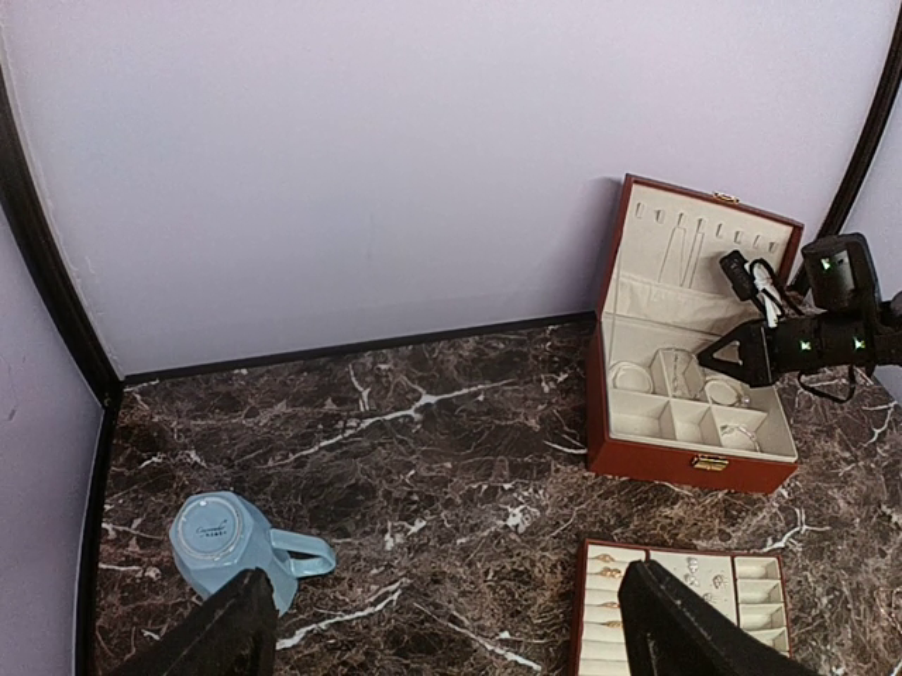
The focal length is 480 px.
* **sideways move to the blue cup:** Left 14.6 centimeters.
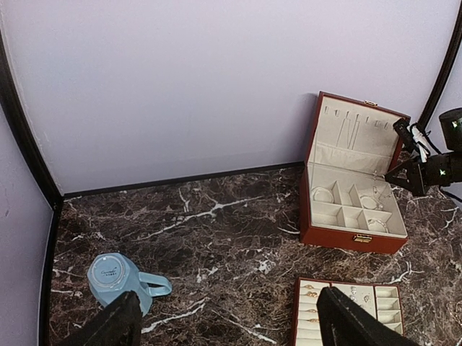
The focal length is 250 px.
* **sideways move to the blue cup:** Left 14.8 centimeters.
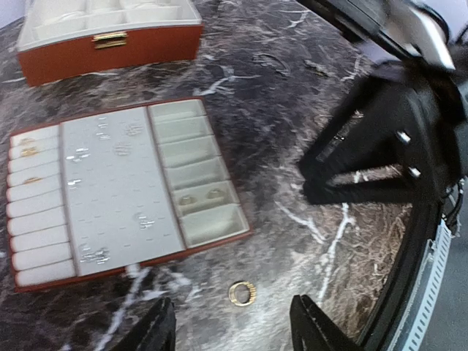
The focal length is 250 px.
* **sideways move to the cream-lined tray at pixel (114, 190):** Left 9.8 centimeters.
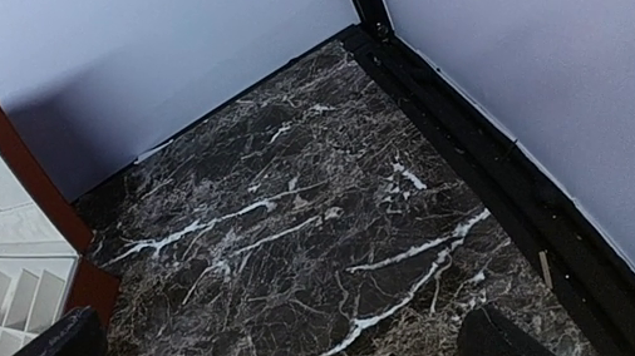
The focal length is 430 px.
* **sideways move to the hinged box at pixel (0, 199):** Left 30.5 centimeters.
